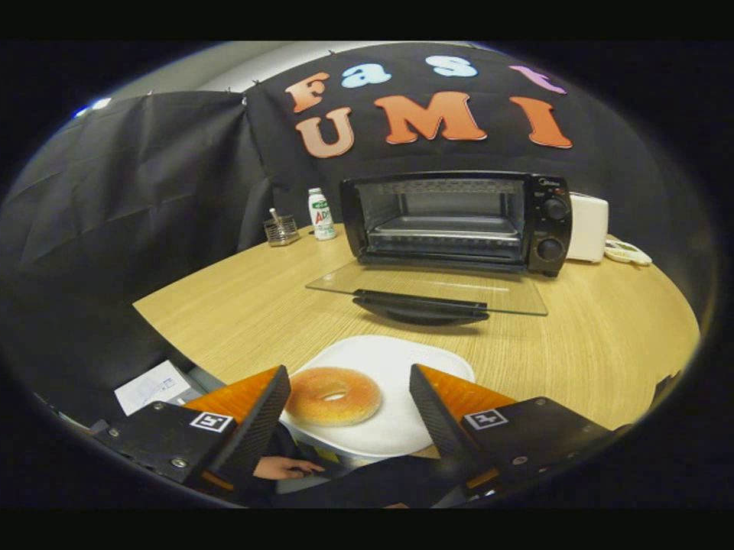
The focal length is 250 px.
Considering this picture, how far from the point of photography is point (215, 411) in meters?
0.077

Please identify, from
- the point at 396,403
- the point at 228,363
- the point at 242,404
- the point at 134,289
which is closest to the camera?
the point at 242,404

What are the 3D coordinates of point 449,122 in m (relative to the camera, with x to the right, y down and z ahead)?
(0.313, -0.645, 0.718)

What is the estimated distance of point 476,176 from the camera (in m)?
0.308

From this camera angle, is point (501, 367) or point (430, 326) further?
point (430, 326)

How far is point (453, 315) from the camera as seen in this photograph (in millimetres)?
233

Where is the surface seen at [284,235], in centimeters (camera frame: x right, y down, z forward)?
(-25.1, -14.0, 72.5)

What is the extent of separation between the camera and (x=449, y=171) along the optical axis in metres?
0.322

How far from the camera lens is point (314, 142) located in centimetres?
98.7

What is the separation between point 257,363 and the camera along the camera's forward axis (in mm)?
247

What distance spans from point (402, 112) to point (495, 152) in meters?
0.385

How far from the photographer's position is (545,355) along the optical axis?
195 mm

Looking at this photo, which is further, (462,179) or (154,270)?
(154,270)

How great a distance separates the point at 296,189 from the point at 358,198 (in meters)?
0.901

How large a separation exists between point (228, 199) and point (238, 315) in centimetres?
92.5

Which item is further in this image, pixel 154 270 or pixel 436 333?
pixel 154 270

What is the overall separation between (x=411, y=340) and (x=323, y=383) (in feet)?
0.399

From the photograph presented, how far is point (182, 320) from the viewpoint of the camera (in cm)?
35.8

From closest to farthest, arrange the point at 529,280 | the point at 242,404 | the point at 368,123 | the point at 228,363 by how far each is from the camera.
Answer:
the point at 242,404 < the point at 228,363 < the point at 529,280 < the point at 368,123

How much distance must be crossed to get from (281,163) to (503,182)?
3.716ft

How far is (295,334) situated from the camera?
0.963 feet

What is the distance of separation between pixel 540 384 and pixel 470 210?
434mm

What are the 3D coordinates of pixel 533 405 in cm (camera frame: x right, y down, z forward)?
(7.0, 6.0, 7.1)
